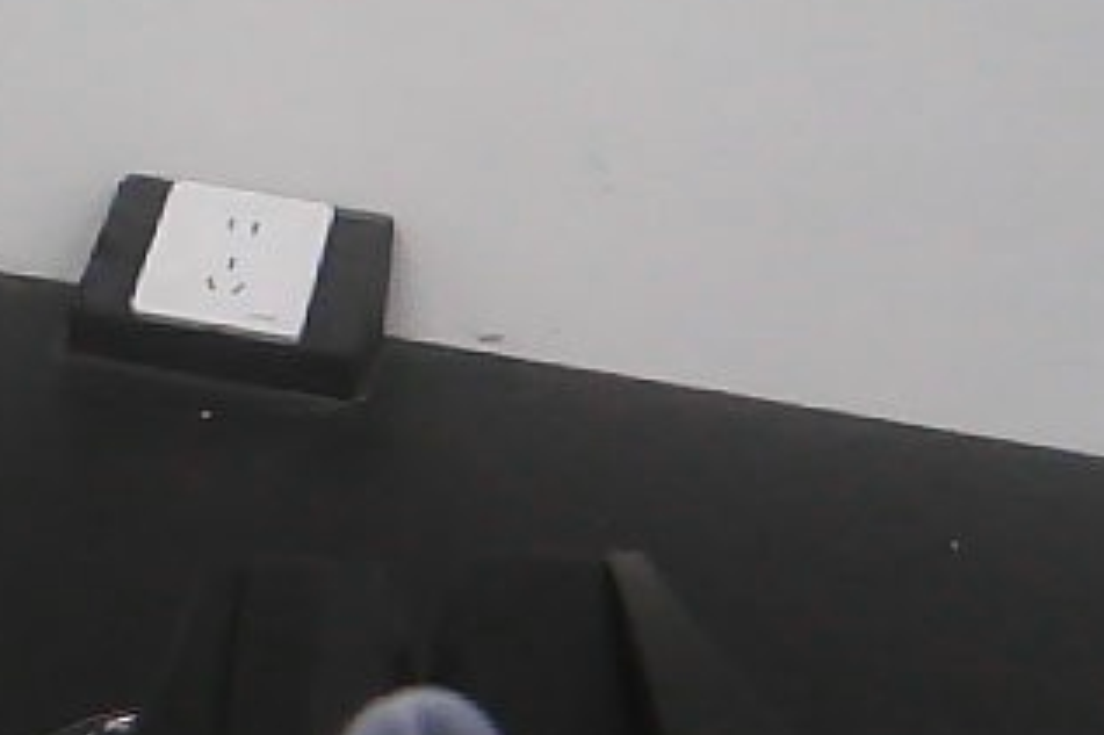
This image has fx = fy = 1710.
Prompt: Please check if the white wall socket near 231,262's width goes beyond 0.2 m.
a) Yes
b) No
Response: b) No

